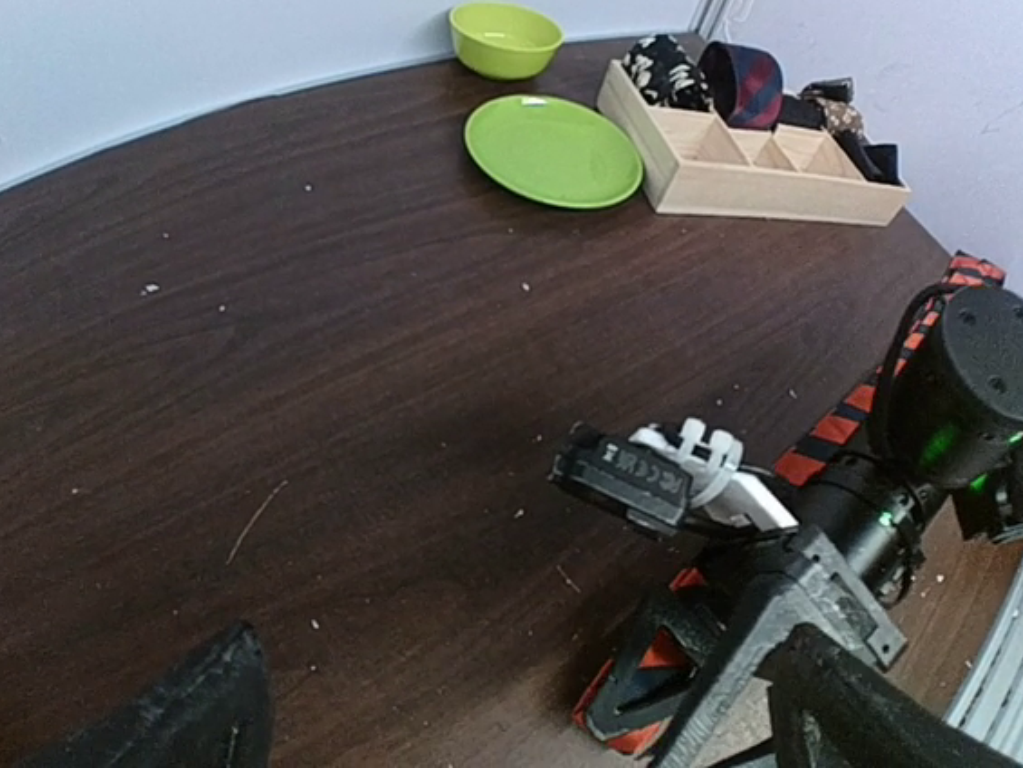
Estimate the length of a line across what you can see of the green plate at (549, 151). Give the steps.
Physical span ≈ 15.0 cm
Edges: (465, 126), (639, 176)
Span in the image = √((639 - 465)² + (176 - 126)²) = 181 px
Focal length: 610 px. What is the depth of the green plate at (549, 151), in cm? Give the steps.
Distance from the camera = focal length · physical span / span in the image = 610 · 15.0 / 181 = 50.6 cm
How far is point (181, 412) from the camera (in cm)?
30.9
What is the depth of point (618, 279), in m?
0.44
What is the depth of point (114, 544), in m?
0.26
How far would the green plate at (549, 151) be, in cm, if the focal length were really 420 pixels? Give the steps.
Distance from the camera = focal length · physical span / span in the image = 420 · 15.0 / 181 = 34.8 cm
